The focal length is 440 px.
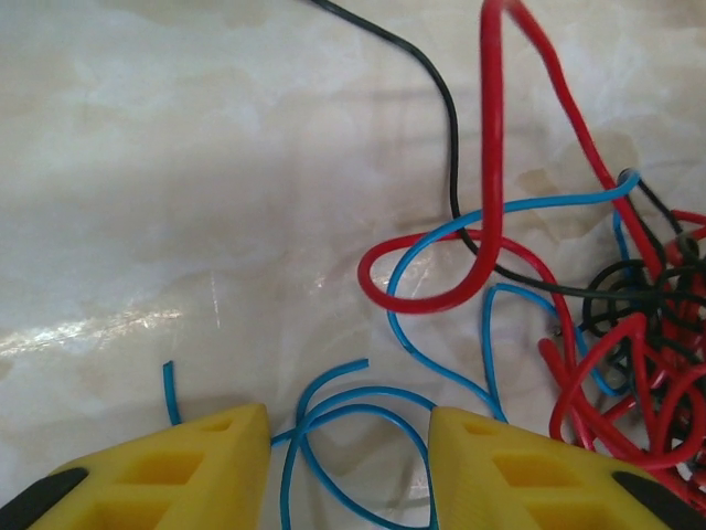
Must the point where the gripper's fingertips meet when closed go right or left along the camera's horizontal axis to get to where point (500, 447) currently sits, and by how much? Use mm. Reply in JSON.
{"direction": "right", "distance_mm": 25}

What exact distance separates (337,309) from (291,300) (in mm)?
11

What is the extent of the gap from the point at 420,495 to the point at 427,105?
9.5cm

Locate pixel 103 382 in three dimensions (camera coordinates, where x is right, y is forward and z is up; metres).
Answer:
(-0.050, 0.089, -0.023)

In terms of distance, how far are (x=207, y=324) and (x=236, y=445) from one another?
3.0 centimetres

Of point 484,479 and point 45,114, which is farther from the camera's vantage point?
point 45,114

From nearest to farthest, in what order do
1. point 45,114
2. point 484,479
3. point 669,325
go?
point 484,479, point 45,114, point 669,325

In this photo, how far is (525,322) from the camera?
0.369ft

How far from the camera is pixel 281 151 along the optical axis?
0.322 ft

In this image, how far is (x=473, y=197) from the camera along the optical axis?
109 millimetres

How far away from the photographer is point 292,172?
9.9 cm

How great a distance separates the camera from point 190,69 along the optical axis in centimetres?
9.4

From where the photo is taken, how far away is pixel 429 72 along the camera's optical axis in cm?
10.7

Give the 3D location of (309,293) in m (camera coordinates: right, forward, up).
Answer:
(-0.008, 0.099, -0.006)

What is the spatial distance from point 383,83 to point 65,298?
0.09 meters

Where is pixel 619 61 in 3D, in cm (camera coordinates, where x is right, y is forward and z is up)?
(7.7, 12.1, 5.8)

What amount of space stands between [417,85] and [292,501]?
10.2cm

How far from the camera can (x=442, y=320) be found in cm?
10.7

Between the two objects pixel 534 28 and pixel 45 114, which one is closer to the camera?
pixel 45 114

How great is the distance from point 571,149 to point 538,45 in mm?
29

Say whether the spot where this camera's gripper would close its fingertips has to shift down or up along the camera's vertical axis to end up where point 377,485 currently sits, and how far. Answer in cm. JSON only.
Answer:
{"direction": "down", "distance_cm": 1.7}

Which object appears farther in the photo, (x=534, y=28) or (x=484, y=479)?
(x=534, y=28)

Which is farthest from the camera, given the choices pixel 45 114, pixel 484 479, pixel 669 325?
pixel 669 325

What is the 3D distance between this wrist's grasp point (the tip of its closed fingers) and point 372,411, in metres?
0.009

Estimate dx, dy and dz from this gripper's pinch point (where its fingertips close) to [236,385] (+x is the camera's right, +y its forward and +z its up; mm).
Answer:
(-25, 1, 9)

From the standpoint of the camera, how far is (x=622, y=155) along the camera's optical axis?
0.12 metres

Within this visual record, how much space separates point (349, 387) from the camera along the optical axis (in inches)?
3.98
